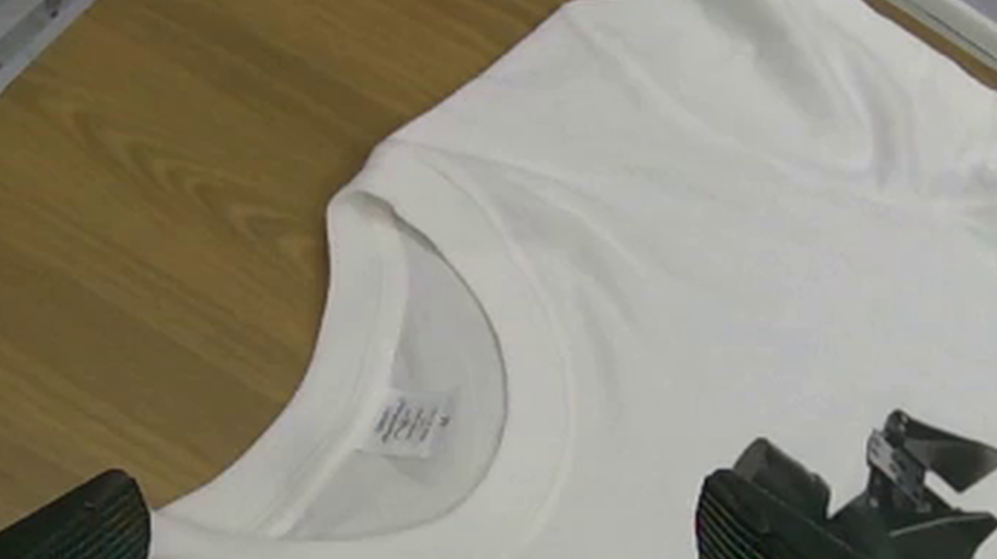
axial distance tip to the white t-shirt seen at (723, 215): 274mm
axial distance tip to the small label: 155mm
